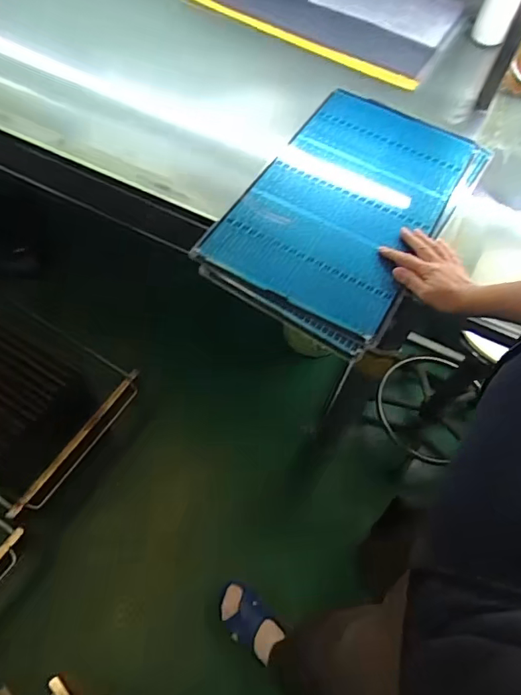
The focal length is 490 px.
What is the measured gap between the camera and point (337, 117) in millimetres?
889

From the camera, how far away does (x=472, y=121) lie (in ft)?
3.114

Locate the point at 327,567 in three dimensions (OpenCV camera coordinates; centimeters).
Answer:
(19.0, 62.7, 140.8)

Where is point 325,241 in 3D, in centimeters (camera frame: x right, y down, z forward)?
(9.7, -15.9, 74.0)

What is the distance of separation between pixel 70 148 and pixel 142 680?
1270 millimetres

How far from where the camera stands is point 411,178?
828 mm

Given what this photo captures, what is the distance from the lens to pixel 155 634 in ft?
4.321

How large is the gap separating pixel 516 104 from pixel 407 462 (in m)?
0.908

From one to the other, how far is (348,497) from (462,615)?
1239 millimetres

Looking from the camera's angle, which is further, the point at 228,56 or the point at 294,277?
the point at 228,56

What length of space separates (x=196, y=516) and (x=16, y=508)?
1.624 ft

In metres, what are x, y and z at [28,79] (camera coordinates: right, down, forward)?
(-0.684, -0.790, 1.453)

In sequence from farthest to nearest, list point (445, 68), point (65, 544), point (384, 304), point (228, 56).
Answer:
point (65, 544), point (228, 56), point (445, 68), point (384, 304)

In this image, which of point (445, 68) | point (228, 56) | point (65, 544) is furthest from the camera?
point (65, 544)

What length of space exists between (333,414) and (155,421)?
48.9cm

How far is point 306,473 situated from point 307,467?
0.018 m

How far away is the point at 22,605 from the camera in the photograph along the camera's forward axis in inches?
48.52

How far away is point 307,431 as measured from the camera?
139.0 centimetres

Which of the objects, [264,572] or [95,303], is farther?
[264,572]

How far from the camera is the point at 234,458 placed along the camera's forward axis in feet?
4.548

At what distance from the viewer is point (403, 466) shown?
4.578 ft

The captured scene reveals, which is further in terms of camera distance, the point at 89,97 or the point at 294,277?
the point at 89,97

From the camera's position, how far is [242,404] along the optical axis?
4.334ft
